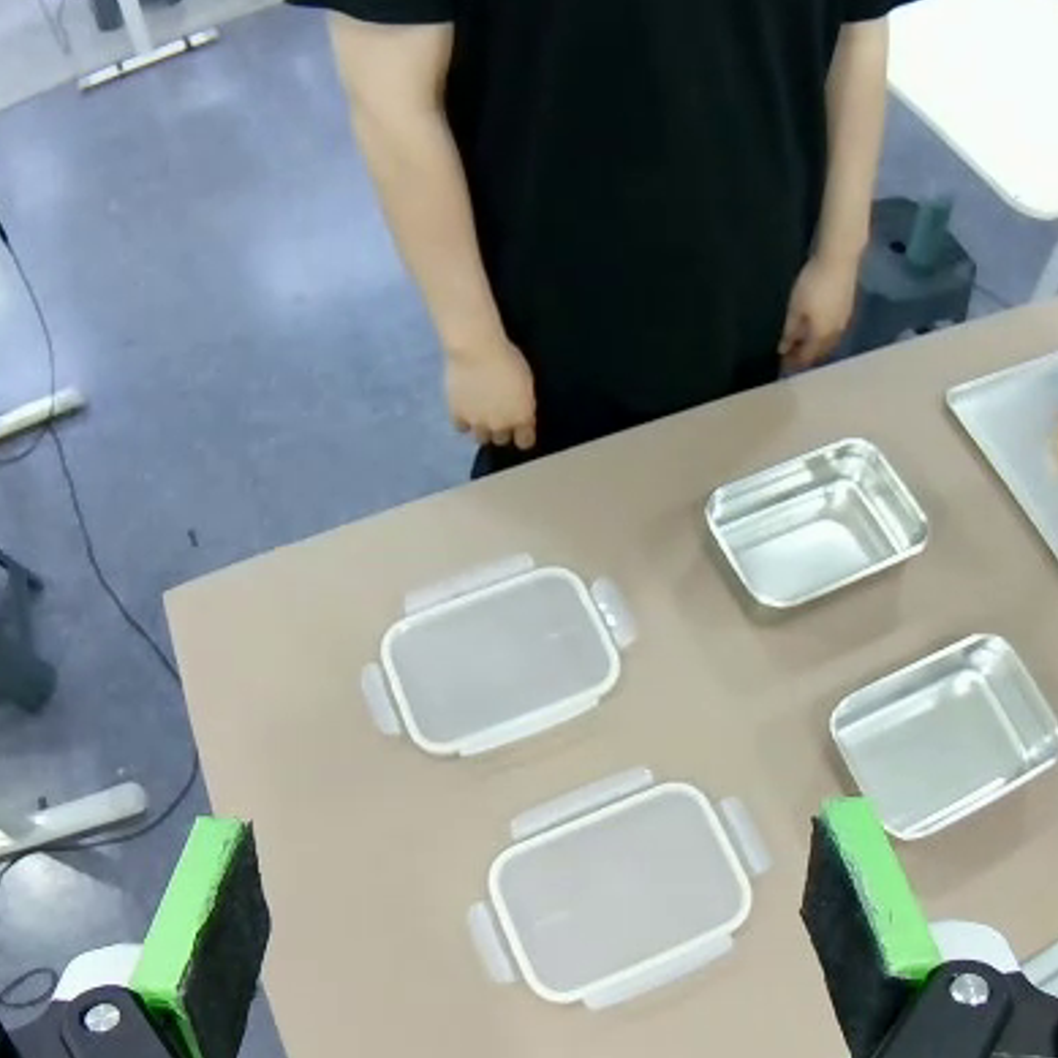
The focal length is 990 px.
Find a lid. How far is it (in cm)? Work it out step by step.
Position in the image: (624, 888)
Opposite edges: (507, 942), (732, 845)
Span in pixels = sqrt((732 - 507)**2 + (942 - 845)**2) = 245 px
Physical span ~ 19.2 cm
Distance from the camera = focal length * physical span / span in pixels = 990 * 19.2 / 245 = 77.6 cm
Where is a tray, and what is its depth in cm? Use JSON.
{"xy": [956, 730], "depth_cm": 79.0}
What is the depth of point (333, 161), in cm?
255.2
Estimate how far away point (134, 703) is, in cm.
177.7
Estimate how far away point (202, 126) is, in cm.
268.7
